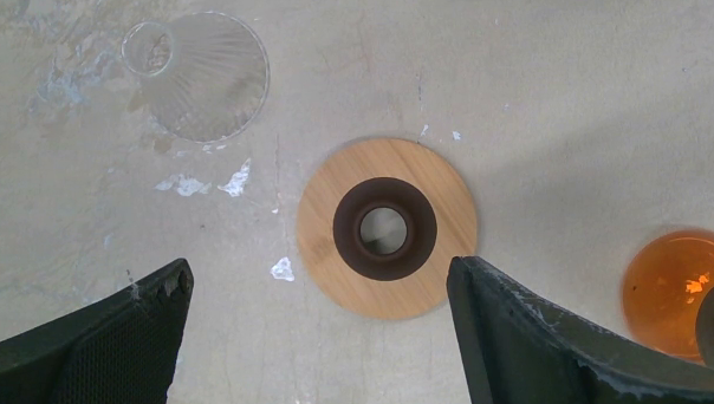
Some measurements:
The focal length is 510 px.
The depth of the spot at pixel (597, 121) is 13.1 inches.
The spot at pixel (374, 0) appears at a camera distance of 13.6 inches.
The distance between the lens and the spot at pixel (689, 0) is 12.7 inches.
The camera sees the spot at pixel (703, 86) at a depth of 12.8 inches.
